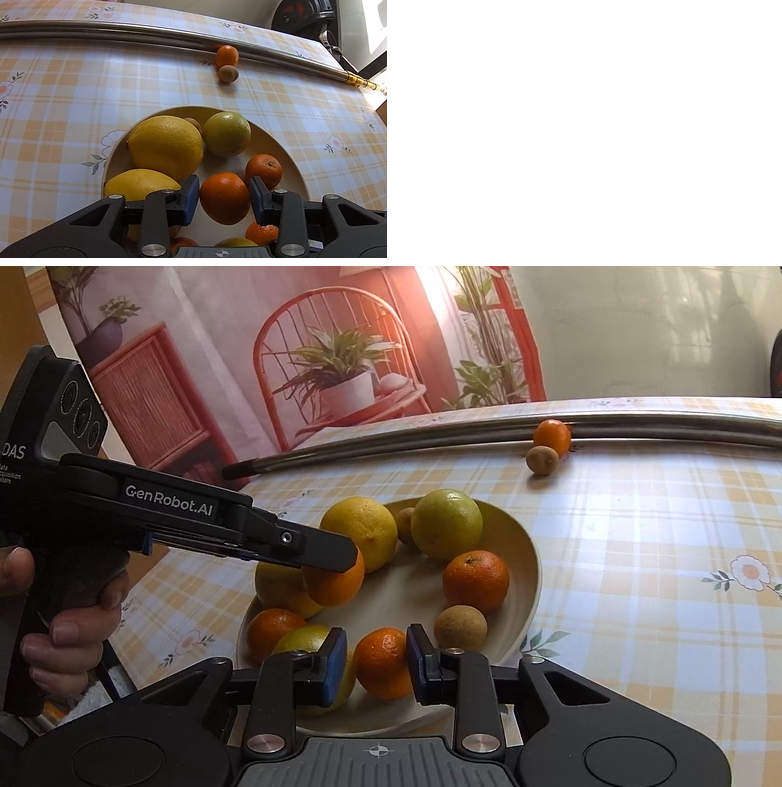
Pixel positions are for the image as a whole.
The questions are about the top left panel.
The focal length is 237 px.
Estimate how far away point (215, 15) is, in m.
1.447
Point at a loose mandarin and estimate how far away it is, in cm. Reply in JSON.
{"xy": [227, 55], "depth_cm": 33.8}
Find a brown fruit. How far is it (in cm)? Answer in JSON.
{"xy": [228, 73], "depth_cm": 32.4}
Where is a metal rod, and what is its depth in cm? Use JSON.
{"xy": [133, 32], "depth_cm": 30.2}
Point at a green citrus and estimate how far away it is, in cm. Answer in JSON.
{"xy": [227, 134], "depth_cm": 21.9}
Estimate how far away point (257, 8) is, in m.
1.477
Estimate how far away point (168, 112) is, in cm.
22.8
